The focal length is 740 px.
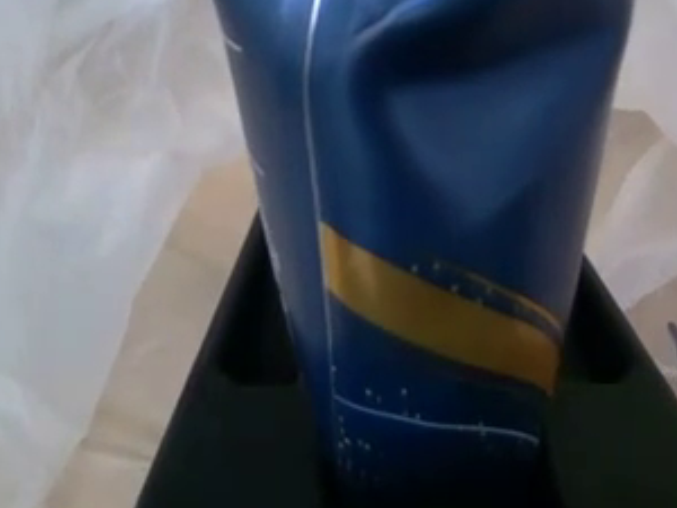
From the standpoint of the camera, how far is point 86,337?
15.9 centimetres

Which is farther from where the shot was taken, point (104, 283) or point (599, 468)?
point (104, 283)

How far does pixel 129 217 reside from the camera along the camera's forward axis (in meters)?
0.174

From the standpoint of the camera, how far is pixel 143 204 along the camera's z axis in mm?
179

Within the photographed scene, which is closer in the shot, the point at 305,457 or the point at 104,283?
the point at 305,457

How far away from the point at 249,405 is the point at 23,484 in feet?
0.268

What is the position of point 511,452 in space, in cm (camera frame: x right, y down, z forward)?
(1.6, 1.8, 7.0)

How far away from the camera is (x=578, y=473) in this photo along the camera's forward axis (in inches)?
2.79

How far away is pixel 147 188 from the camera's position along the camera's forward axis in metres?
0.179

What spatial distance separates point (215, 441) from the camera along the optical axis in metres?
0.075

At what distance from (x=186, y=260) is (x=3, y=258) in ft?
0.199

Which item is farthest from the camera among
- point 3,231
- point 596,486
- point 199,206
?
point 199,206

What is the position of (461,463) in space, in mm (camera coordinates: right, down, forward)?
(11, 19, 69)

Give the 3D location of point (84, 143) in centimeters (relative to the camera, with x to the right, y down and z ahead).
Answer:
(-5.4, -2.4, 15.6)

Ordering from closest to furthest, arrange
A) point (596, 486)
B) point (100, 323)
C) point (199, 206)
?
point (596, 486), point (100, 323), point (199, 206)

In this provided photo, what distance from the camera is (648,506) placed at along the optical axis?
68mm

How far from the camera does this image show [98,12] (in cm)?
14.6

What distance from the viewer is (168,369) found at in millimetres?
183

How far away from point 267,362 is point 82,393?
84mm

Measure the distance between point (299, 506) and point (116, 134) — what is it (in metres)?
0.117

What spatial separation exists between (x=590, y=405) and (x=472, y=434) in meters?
0.018

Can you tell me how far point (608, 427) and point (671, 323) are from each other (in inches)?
5.46

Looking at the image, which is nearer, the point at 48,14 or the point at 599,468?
the point at 599,468
